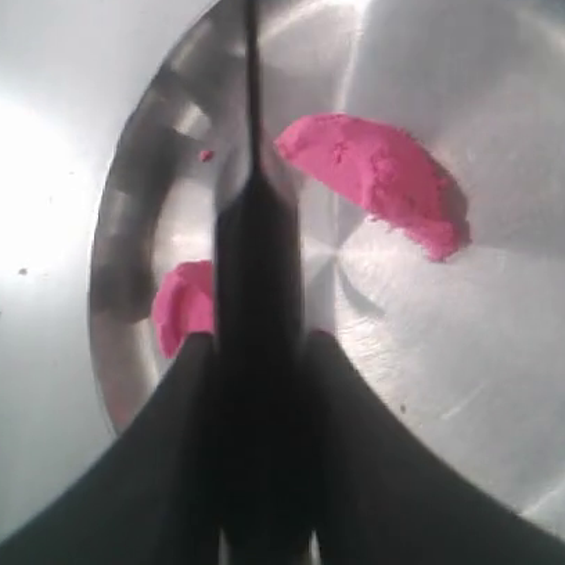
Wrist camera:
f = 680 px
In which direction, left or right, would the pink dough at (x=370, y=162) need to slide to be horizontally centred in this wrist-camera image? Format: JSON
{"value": "left"}
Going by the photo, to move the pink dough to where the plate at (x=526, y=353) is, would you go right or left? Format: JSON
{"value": "right"}
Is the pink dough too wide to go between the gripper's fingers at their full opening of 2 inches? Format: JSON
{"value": false}
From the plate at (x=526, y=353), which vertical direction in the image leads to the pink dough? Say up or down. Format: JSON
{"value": "up"}
